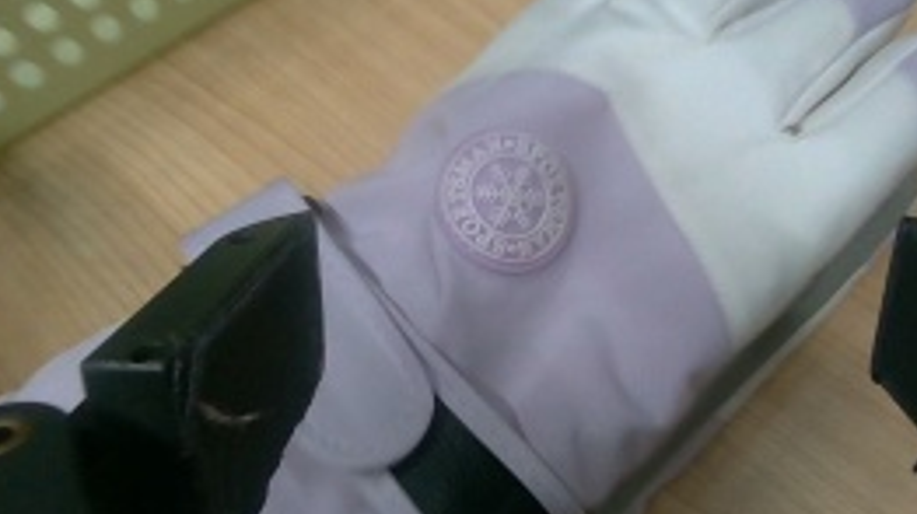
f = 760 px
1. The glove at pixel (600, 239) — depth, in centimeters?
around 15.2 centimeters
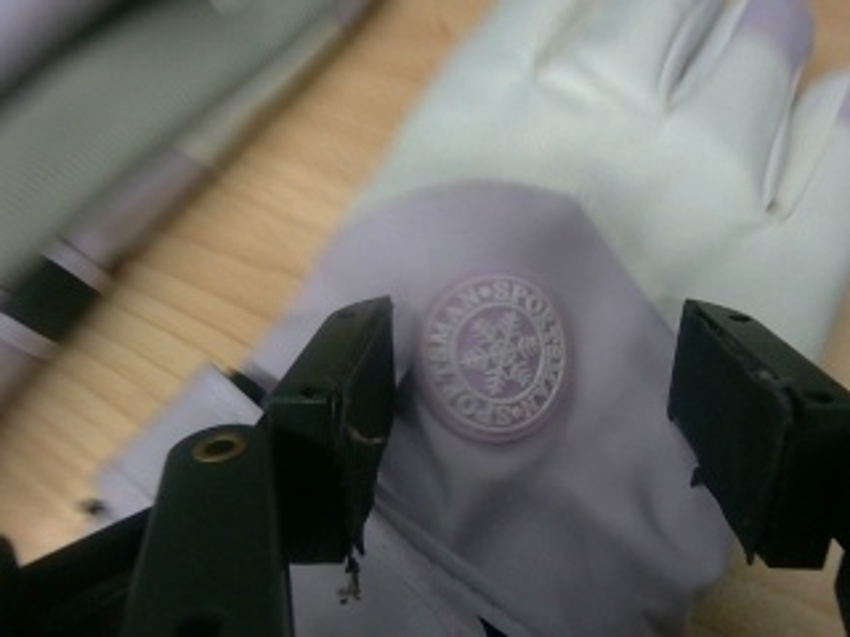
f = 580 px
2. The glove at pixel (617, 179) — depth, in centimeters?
around 15.3 centimeters
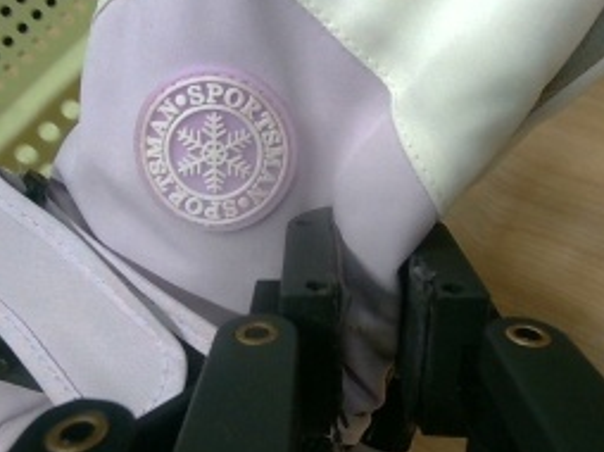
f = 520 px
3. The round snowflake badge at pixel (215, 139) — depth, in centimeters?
around 9.0 centimeters
